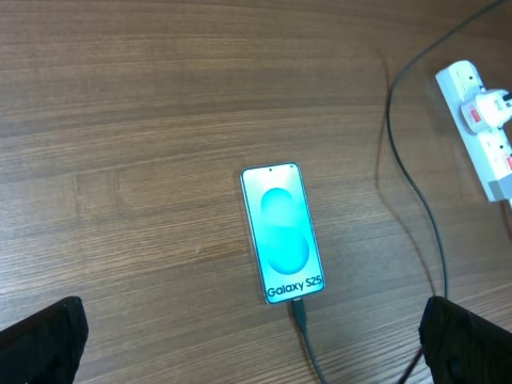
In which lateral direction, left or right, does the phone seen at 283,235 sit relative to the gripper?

right

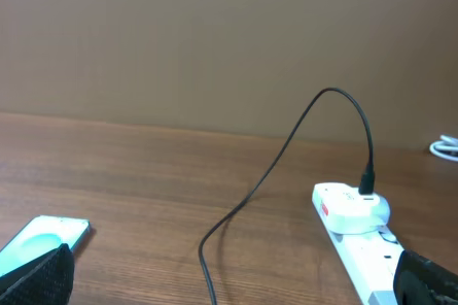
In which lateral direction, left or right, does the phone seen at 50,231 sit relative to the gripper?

left

